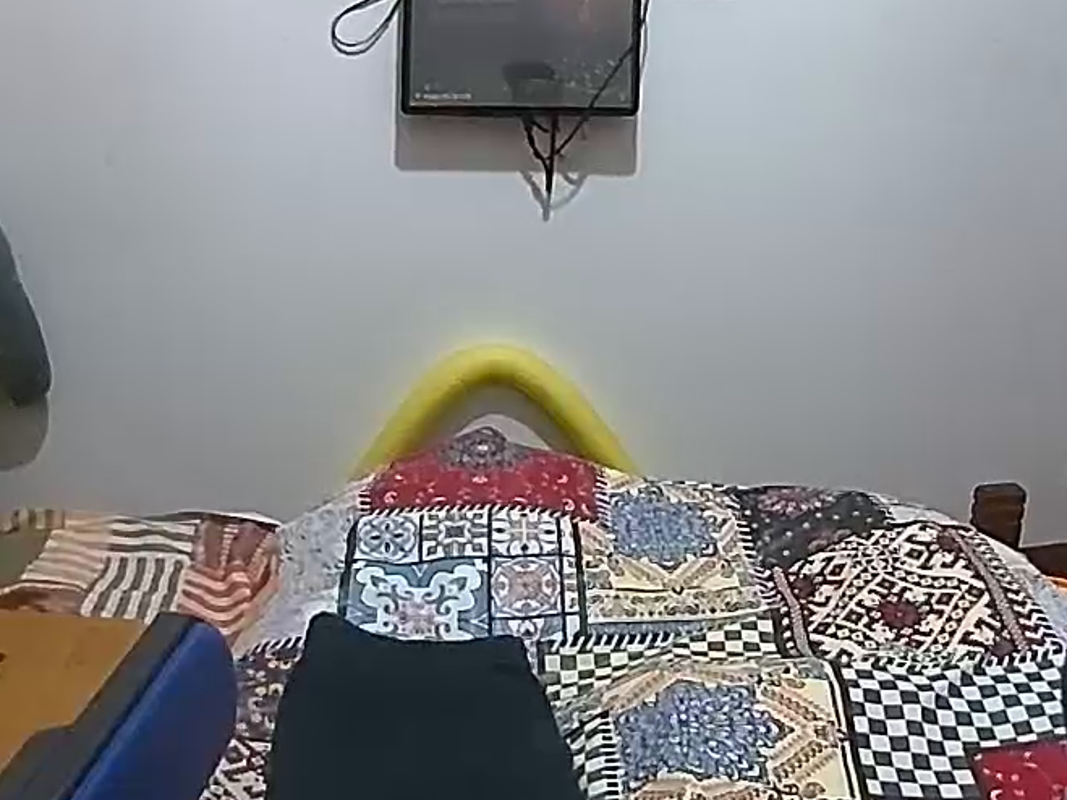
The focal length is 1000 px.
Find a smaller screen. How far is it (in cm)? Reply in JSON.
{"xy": [520, 29], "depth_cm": 156.9}
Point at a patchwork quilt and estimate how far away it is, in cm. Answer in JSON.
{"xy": [743, 690], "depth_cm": 68.0}
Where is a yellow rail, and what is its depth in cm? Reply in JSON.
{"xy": [484, 391], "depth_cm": 174.2}
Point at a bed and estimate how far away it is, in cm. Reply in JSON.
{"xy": [808, 593], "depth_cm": 88.9}
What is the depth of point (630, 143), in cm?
171.5
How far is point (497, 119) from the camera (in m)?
1.668
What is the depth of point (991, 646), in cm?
76.2
